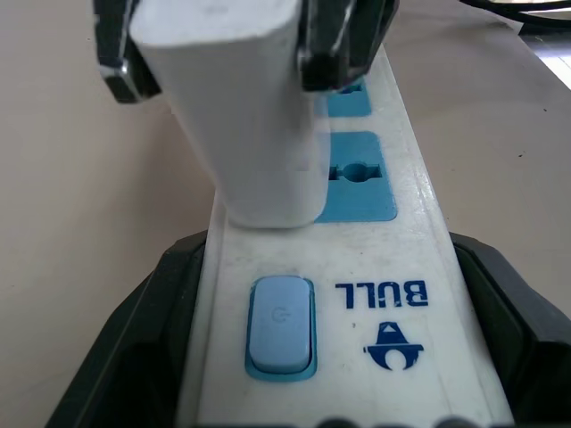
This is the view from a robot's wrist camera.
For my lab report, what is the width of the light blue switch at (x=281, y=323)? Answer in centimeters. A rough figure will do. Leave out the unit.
1
